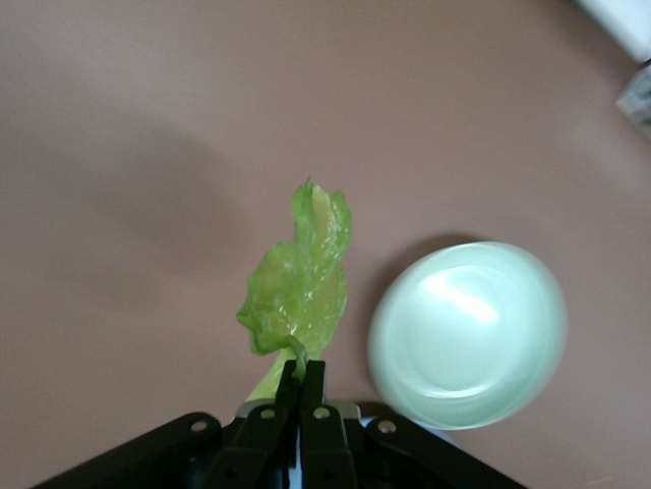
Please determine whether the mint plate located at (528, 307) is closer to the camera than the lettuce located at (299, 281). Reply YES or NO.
NO
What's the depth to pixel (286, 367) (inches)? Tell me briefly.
Pixel (286, 367) sits 6.0 inches from the camera.
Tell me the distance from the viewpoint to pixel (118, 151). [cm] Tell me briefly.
The camera is separated from pixel (118, 151) by 34.4 centimetres.
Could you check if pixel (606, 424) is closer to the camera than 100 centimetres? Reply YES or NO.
YES
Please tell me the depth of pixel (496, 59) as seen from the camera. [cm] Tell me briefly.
Looking through the camera, pixel (496, 59) is about 38.6 centimetres away.
